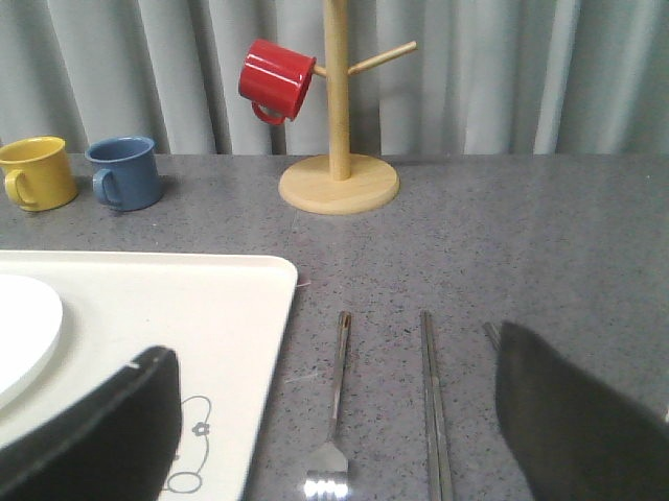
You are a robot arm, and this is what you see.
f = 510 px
Prompt: Which has more distance from the camera: the point at (287, 190) or the point at (407, 486)?
Response: The point at (287, 190)

Prompt: the point at (175, 397) vs the point at (172, 64), which is further away
Response: The point at (172, 64)

Prompt: How far is the point at (608, 211) from me, looking through this camera?
Response: 56.2 cm

